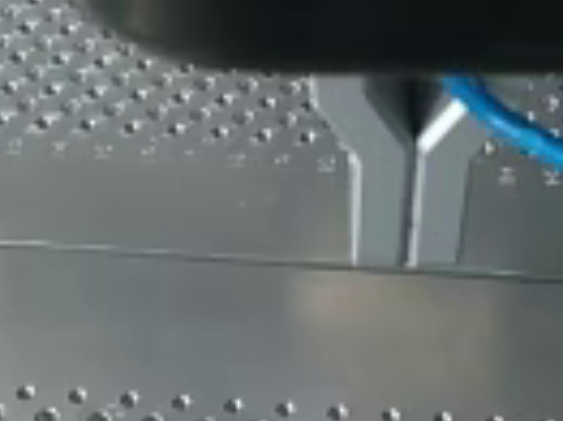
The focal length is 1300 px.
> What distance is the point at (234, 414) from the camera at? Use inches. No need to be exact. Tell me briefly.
Somewhere near 20 inches.
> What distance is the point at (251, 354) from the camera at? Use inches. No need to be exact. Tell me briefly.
Somewhere near 20 inches.
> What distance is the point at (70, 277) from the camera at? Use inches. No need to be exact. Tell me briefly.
Somewhere near 21 inches.
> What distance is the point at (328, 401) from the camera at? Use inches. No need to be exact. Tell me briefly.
Somewhere near 20 inches.
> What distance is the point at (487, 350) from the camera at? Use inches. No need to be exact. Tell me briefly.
Somewhere near 20 inches.
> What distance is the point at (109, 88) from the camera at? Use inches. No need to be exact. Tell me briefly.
Somewhere near 24 inches.
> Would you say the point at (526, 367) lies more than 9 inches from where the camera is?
yes
